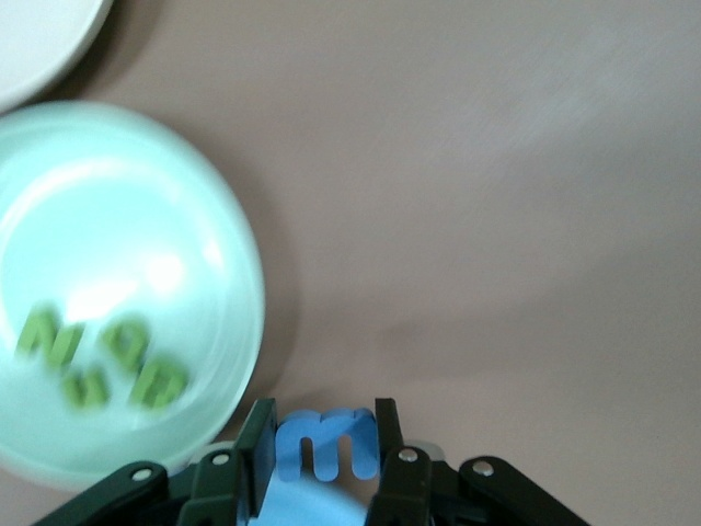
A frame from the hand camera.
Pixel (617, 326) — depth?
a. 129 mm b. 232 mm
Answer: b
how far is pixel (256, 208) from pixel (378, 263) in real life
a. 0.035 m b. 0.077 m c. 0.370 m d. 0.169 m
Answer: b
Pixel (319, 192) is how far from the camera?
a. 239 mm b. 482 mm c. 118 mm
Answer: a
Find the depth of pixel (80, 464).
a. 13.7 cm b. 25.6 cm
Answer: b
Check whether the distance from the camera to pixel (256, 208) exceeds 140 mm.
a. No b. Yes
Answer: b
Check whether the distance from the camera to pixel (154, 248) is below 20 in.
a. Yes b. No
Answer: a
